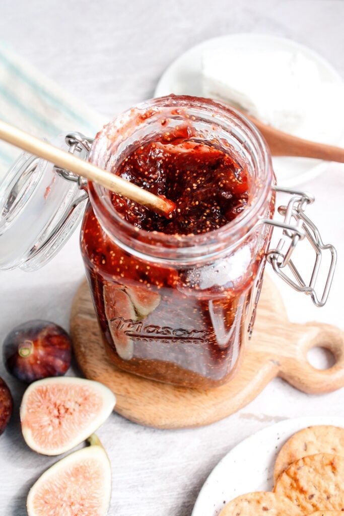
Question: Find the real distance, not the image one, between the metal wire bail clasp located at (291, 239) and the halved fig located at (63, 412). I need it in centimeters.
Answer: 15.4 cm.

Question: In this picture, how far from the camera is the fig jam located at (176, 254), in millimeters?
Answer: 381 mm.

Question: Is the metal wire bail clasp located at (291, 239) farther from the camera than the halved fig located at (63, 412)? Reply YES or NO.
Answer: NO.

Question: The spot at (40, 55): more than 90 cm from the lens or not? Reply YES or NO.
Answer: NO.

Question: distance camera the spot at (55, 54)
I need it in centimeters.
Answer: 59.4 cm.

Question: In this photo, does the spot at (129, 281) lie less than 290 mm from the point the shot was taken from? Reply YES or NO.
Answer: NO.

